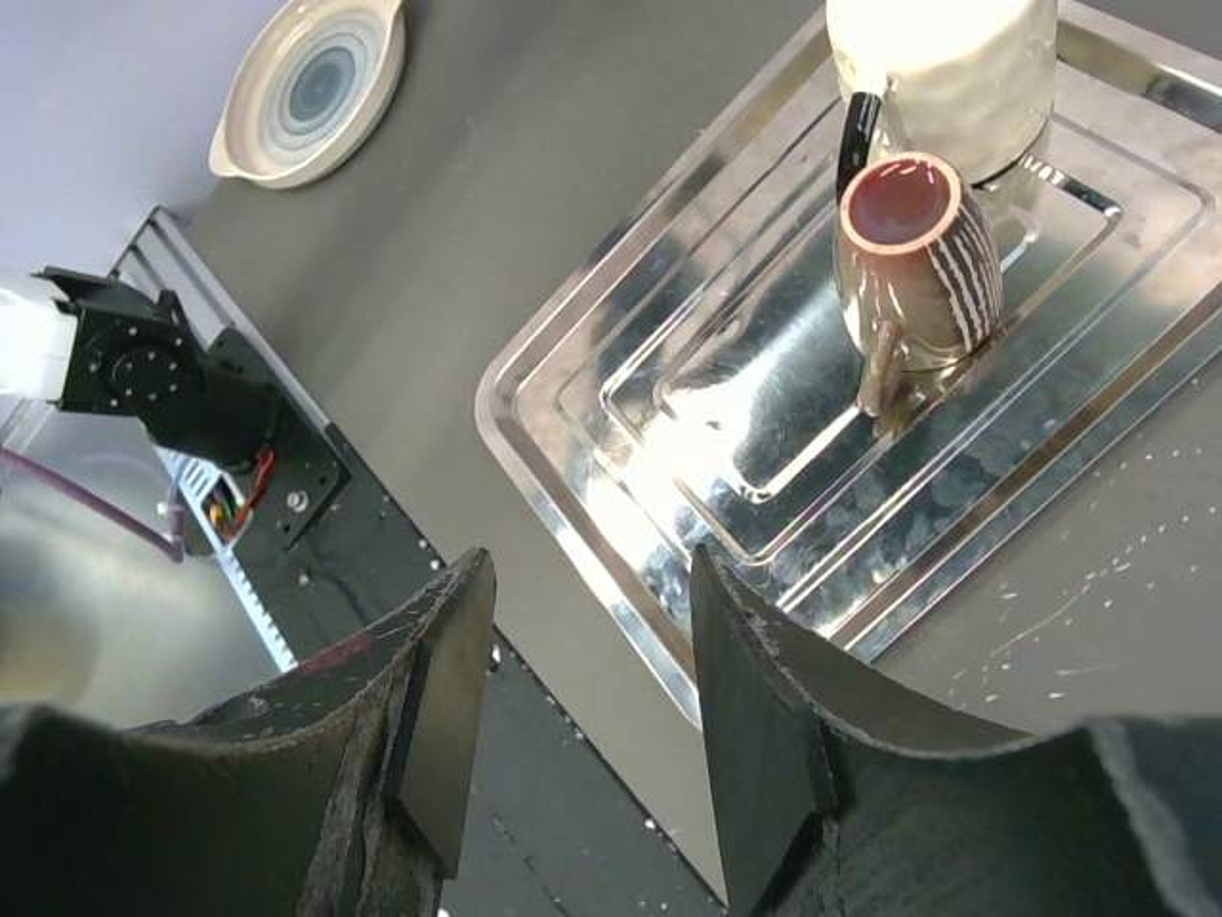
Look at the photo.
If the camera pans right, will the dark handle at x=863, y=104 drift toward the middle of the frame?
yes
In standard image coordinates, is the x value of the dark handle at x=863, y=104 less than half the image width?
no
